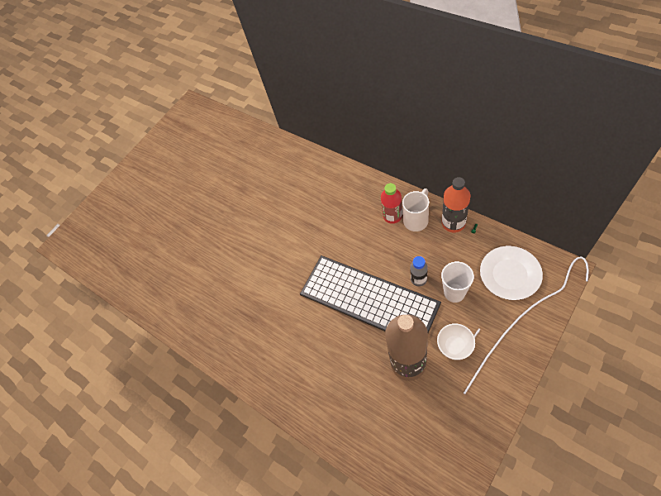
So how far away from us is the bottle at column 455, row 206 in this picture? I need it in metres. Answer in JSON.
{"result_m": 1.24}
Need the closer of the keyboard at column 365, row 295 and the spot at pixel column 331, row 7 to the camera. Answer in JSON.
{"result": "keyboard at column 365, row 295"}
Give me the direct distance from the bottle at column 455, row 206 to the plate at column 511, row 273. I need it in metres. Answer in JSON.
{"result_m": 0.23}
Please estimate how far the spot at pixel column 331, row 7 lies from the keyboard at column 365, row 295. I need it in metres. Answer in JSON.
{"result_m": 0.94}
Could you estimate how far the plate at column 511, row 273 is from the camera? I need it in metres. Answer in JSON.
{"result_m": 1.27}
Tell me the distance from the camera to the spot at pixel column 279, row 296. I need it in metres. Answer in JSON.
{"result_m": 1.35}
